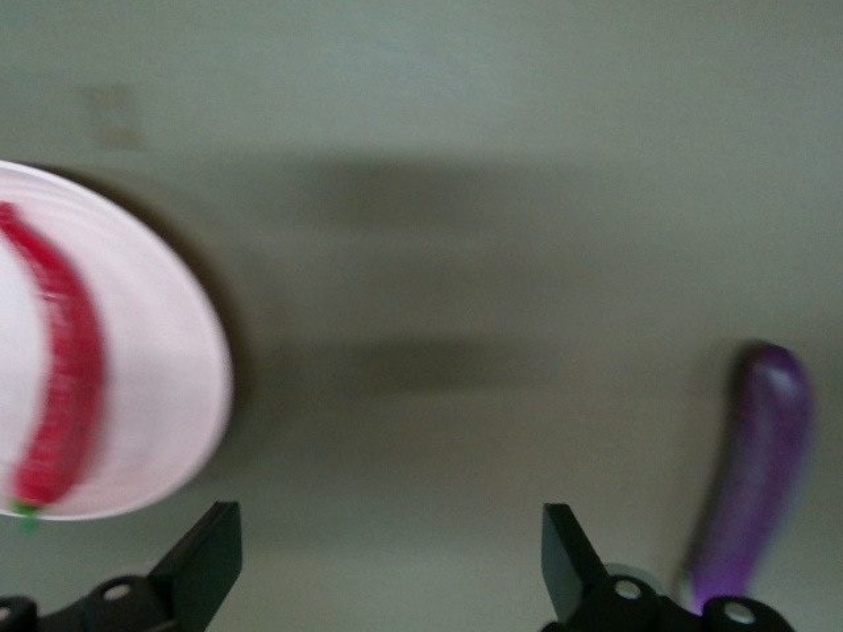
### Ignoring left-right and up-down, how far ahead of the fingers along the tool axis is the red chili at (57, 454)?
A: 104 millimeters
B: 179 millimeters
A

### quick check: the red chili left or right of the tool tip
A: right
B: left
B

